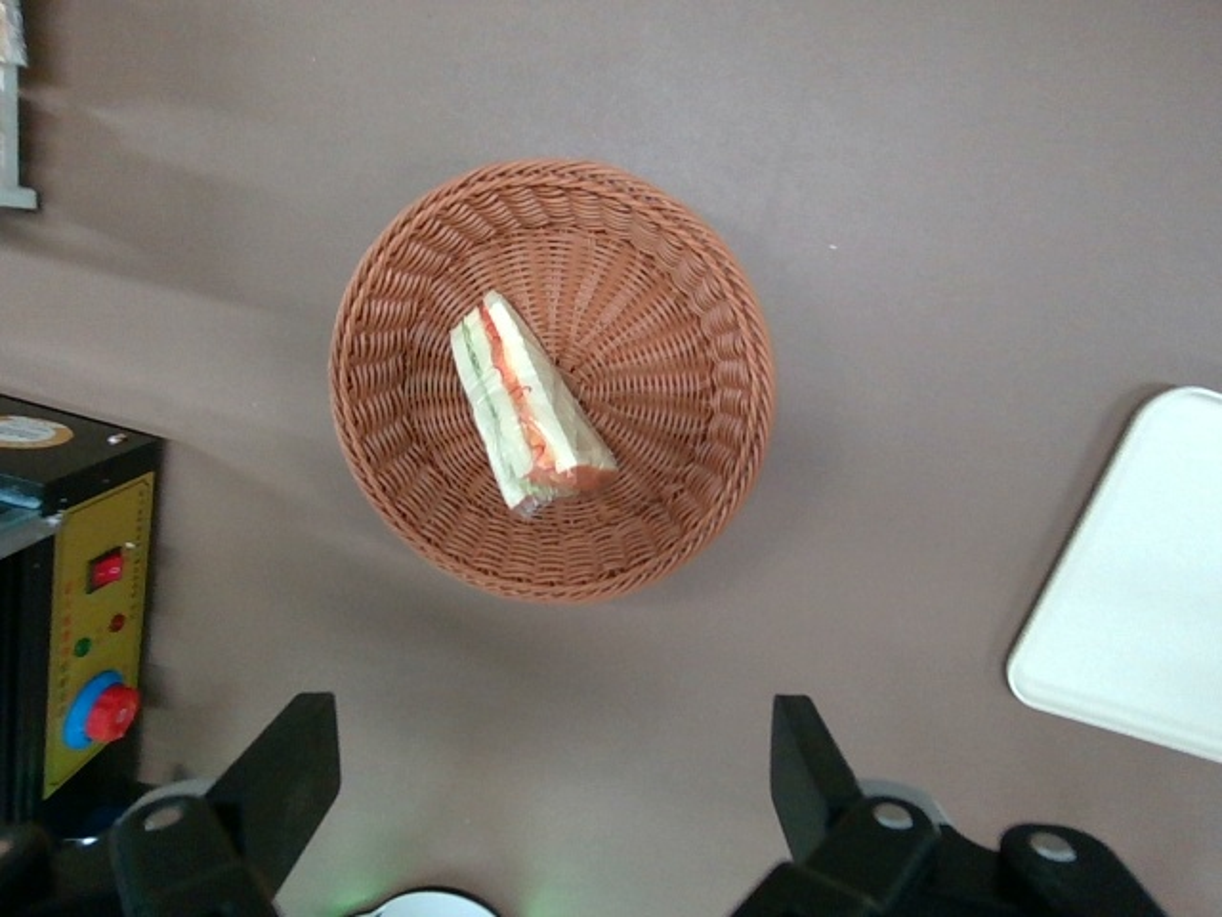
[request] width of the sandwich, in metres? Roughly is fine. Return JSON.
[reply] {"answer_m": 0.06}
